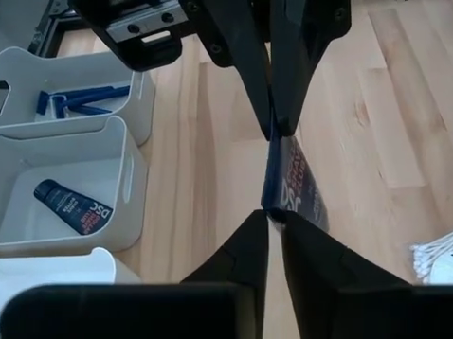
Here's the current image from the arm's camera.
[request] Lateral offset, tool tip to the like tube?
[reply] I'd say 21.5 centimeters to the left.
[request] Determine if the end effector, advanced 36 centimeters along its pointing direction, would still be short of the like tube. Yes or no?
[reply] No
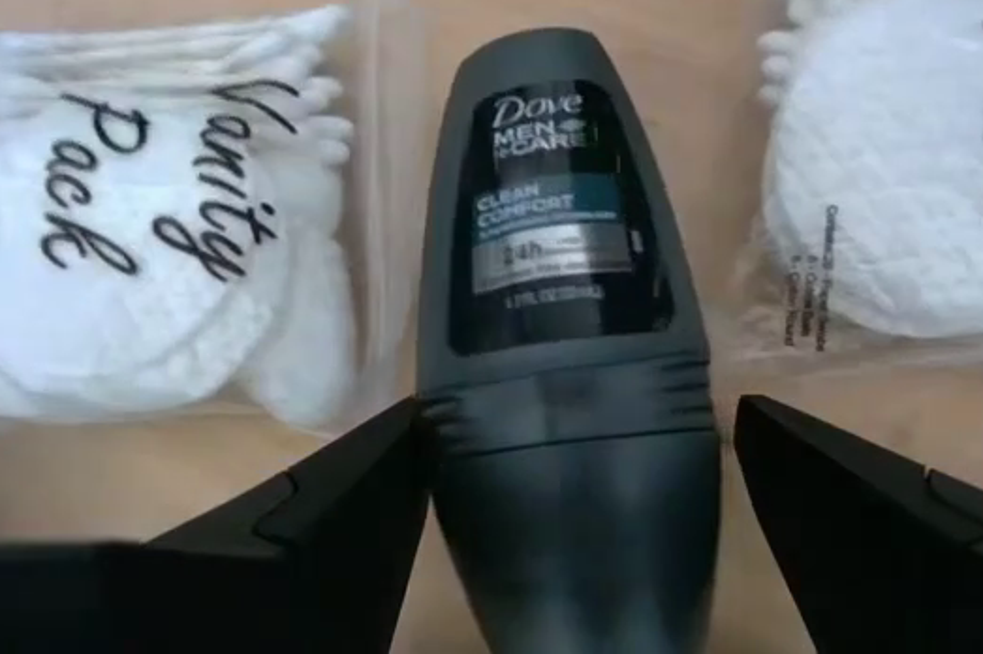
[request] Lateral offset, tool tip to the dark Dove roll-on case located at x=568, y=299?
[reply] I'd say 0.5 centimeters to the left.
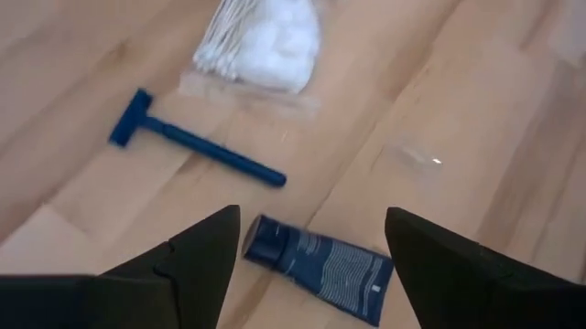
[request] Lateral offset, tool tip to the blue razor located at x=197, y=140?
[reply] I'd say 7.0 centimeters to the left.
